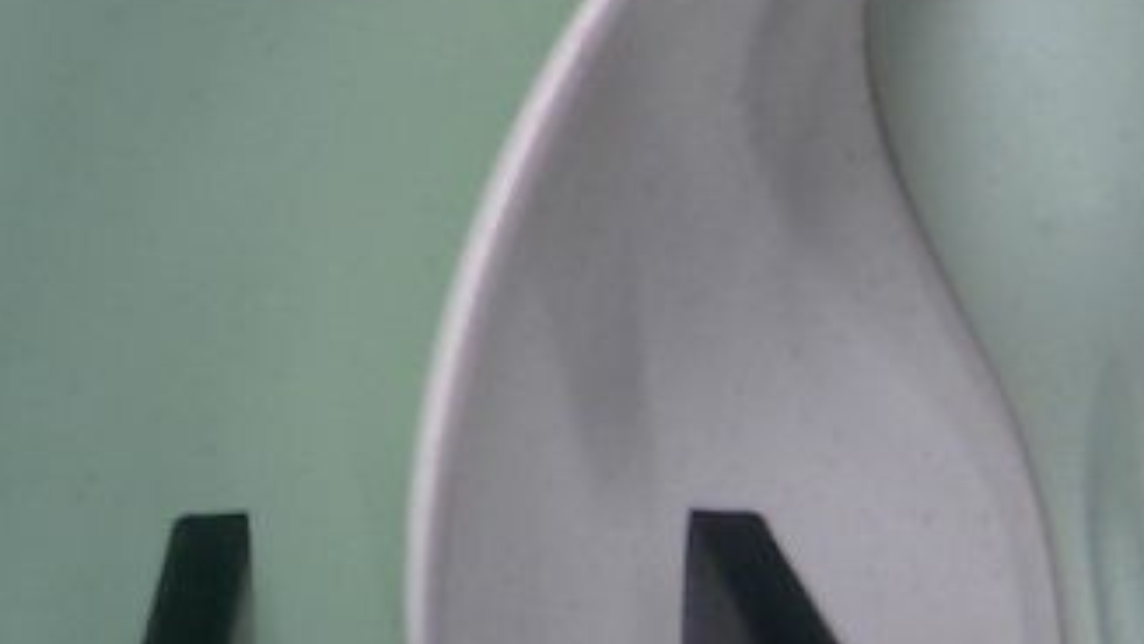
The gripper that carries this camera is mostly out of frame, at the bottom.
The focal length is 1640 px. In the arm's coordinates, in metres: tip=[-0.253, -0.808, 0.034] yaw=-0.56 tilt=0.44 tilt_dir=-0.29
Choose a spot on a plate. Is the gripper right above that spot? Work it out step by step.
Plate: pixel (697, 316)
Going straight down, the gripper lands at: (475, 619)
Error right in the image ~ 0.040 m
Error up in the image ~ 0.024 m
Image right, in the arm's axes = (cos(yaw), sin(yaw)) = (cos(-0.56), sin(-0.56)) = (0.847, -0.531)
Image up, in the arm's axes = (-sin(yaw), cos(yaw)) = (0.531, 0.847)
Move = error right * image right + error up * image up = 0.040 * (0.847, -0.531) + 0.024 * (0.531, 0.847) = (0.047, -0.001) m
Target = tip + move = (-0.253, -0.808) + (0.047, -0.001) = (-0.206, -0.809) m
Length of the move = sqrt(0.047**2 + (-0.001)**2) = 0.047 m
Lined up (within 0.02 m)? 0.047 >= 0.02, so no
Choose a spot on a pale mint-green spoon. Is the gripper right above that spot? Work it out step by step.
Pale mint-green spoon: pixel (1033, 19)
Going straight down, the gripper lands at: (475, 619)
Error right in the image ~ 0.072 m
Error up in the image ~ 0.058 m
Image right, in the arm's axes = (cos(yaw), sin(yaw)) = (cos(-0.56), sin(-0.56)) = (0.847, -0.531)
Image up, in the arm's axes = (-sin(yaw), cos(yaw)) = (0.531, 0.847)
Move = error right * image right + error up * image up = 0.072 * (0.847, -0.531) + 0.058 * (0.531, 0.847) = (0.092, 0.011) m
Target = tip + move = (-0.253, -0.808) + (0.092, 0.011) = (-0.161, -0.797) m
Length of the move = sqrt(0.092**2 + 0.011**2) = 0.093 m
Lined up (within 0.02 m)? 0.093 >= 0.02, so no
